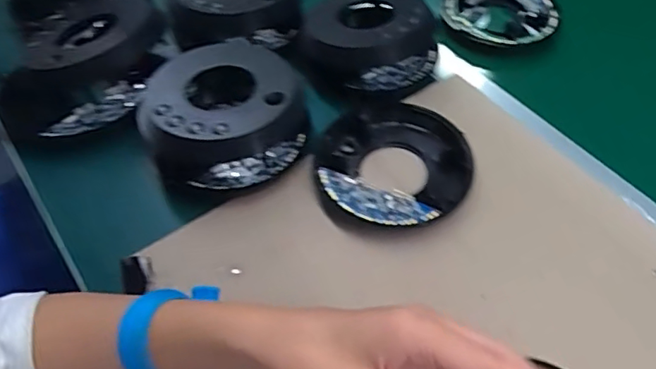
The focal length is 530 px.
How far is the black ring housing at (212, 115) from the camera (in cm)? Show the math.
Edge pixels: (136, 117), (310, 118)
Actual size ≈ 14.3 cm
Apparent size = √((310 − 136)² + (118 − 117)²) = 174 px
Depth = focal length × actual size / apparent size = 530 × 14.3 / 174 = 43.6 cm
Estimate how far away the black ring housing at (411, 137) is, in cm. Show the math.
Edge pixels: (313, 164), (473, 164)
Actual size ≈ 13.3 cm
Apparent size = 473 − 313 = 160 px
Depth = focal length × actual size / apparent size = 530 × 13.3 / 160 = 44.1 cm
